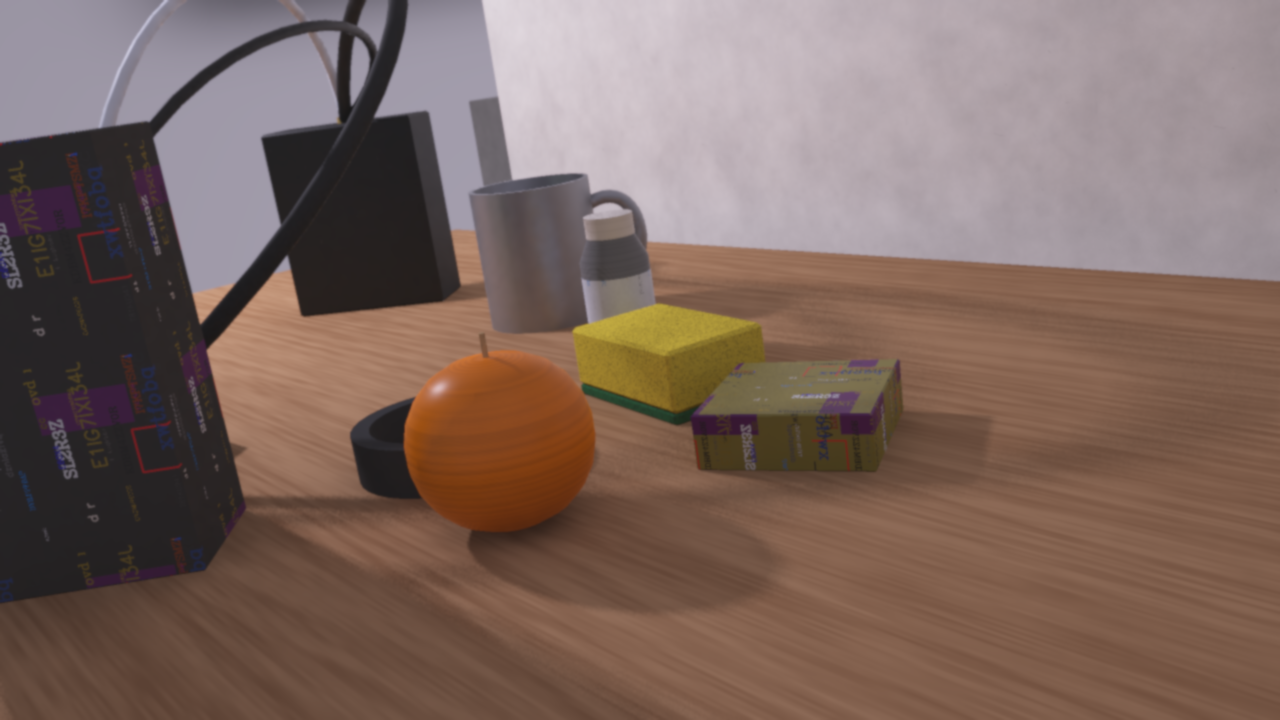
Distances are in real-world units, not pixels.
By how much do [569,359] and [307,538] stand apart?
26.0 cm

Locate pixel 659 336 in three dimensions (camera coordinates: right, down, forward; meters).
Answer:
(0.010, -0.012, 0.589)

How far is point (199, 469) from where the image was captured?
0.484 meters

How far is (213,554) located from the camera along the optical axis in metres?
0.485

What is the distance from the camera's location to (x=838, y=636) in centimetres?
35.5

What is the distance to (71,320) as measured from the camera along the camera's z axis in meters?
0.442

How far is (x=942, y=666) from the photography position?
1.085 feet

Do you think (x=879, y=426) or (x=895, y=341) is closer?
(x=879, y=426)

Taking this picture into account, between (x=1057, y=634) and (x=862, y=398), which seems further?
(x=862, y=398)

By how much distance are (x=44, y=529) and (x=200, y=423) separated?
7.3cm

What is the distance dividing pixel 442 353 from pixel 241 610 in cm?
36.4

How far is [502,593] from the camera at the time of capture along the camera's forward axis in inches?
16.37

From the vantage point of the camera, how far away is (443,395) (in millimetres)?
443

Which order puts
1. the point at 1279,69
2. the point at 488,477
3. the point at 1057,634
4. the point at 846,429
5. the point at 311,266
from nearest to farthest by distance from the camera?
the point at 1057,634 < the point at 488,477 < the point at 846,429 < the point at 1279,69 < the point at 311,266

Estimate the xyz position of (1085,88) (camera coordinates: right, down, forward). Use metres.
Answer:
(0.327, -0.199, 0.830)

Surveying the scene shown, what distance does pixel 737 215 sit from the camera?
1.144 m

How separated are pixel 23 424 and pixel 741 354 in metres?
0.327
